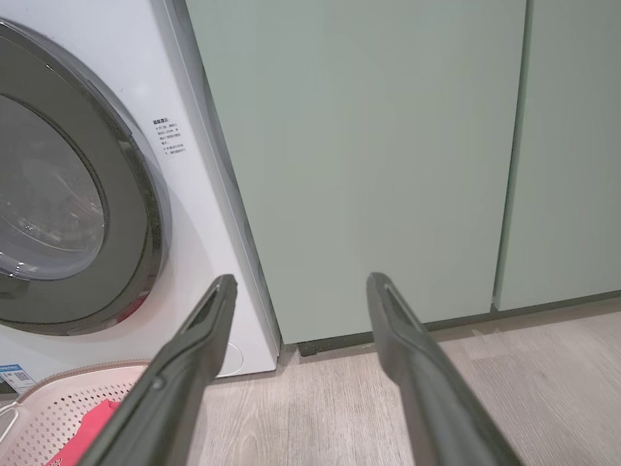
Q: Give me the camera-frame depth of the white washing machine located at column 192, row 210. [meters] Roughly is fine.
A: Somewhere near 0.51 m.
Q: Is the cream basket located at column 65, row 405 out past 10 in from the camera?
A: yes
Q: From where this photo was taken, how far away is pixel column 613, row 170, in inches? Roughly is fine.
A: It's roughly 21 in from the lens.
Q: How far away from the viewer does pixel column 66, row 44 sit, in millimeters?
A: Maybe 406 mm.
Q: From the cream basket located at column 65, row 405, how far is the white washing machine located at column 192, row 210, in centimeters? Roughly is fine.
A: 50 cm or so.
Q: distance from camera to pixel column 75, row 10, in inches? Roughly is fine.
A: 15 in or so.
